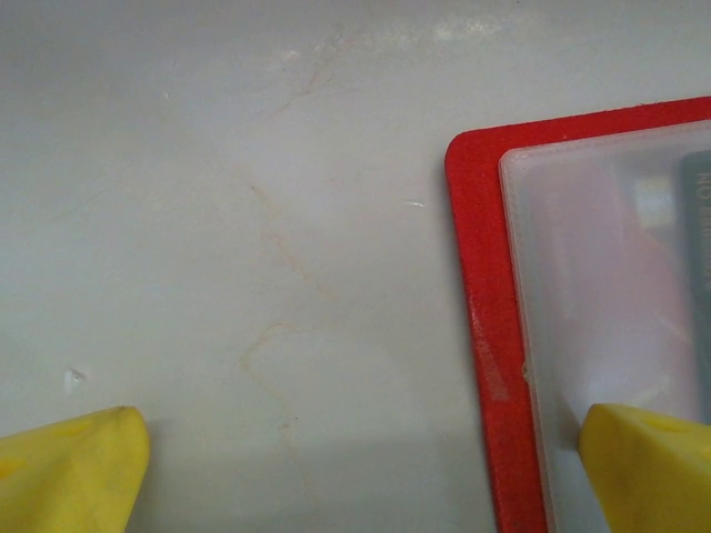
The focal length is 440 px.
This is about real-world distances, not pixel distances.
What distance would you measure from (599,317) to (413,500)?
60 mm

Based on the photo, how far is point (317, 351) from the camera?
10.0 centimetres

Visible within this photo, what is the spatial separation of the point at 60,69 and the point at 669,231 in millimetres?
146

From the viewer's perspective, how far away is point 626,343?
0.099 m

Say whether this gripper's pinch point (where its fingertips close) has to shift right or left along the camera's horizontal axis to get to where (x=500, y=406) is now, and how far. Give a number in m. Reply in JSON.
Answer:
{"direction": "right", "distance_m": 0.030}

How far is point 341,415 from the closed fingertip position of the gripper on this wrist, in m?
0.008

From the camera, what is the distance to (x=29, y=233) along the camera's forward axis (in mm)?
101

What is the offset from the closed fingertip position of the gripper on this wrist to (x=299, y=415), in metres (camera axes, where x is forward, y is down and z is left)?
(0.006, 0.000, 0.015)

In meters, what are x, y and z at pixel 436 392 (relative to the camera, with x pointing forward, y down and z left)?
(0.099, 0.029, -0.018)

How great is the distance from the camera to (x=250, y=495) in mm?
100

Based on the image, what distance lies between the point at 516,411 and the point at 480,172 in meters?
0.054

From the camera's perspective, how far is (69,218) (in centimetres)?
10.1

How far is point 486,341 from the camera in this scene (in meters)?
0.097

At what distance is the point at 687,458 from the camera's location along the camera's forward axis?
6.6 cm

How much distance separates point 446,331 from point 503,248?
23 mm

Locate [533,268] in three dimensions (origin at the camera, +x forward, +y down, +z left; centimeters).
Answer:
(9.9, 0.1, -4.0)

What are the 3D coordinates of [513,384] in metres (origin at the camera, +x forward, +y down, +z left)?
(0.097, 0.026, -0.035)

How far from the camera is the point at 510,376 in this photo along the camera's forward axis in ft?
0.318

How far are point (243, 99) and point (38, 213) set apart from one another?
55mm

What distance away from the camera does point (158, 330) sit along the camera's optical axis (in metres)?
0.101

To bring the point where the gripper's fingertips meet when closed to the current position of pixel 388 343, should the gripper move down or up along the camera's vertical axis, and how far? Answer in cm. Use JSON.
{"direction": "up", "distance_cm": 1.7}

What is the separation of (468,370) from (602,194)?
5.0cm
